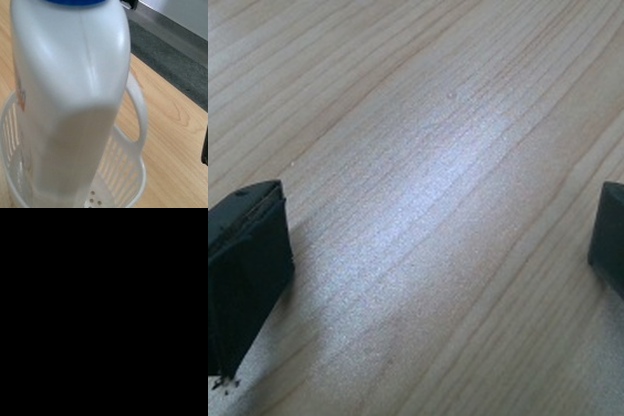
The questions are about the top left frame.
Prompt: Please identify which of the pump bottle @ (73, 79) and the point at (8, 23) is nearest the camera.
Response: The pump bottle @ (73, 79) is nearer the lens.

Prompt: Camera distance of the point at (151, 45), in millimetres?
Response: Close to 1519 mm.

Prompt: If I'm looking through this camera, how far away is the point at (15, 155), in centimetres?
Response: Somewhere near 19.4 cm.

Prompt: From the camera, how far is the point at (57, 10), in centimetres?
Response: Around 8.8 cm.

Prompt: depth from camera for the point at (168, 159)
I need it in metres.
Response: Roughly 0.304 m.

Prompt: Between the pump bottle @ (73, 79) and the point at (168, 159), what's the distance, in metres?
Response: approx 0.248 m

